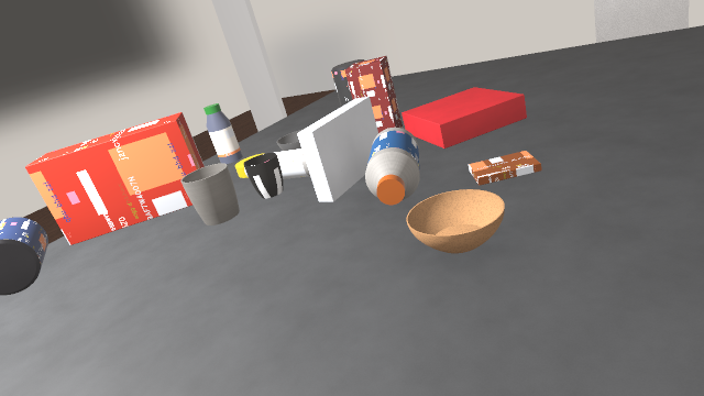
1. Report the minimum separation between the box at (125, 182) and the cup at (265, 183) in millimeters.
95 millimeters
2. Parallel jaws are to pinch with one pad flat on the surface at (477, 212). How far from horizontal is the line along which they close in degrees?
41°
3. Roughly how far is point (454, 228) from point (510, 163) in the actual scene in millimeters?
138 millimeters
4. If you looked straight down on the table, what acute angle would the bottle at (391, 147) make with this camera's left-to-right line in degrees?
83°
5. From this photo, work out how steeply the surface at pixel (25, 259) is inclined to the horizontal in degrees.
90°
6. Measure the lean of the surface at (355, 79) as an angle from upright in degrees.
0°
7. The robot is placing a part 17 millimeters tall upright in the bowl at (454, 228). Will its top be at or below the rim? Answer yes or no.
yes
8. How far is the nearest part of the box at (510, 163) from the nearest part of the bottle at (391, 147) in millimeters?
59 millimeters
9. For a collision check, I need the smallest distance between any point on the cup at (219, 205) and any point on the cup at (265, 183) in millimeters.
24 millimeters
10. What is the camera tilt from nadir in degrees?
68°
